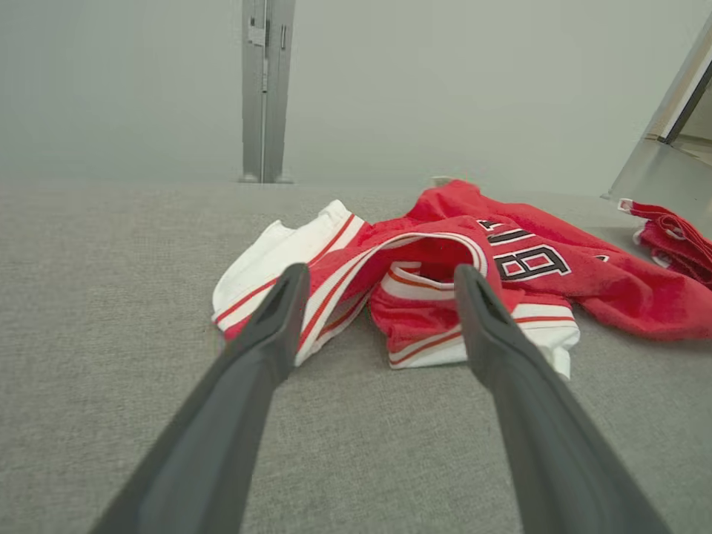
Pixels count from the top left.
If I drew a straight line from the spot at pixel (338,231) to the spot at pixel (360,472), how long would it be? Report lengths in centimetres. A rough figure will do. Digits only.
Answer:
18
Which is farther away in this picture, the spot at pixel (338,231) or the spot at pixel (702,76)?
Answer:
spot at pixel (702,76)
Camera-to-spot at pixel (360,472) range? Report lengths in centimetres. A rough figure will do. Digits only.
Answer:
18
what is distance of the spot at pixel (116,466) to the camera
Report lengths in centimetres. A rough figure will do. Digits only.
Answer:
16
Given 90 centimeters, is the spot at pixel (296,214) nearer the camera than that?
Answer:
Yes.
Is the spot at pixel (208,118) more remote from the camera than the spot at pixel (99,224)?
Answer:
Yes.
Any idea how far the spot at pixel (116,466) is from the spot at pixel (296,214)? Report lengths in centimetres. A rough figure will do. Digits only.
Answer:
25
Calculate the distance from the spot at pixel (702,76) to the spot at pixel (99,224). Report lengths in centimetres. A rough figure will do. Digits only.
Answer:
458
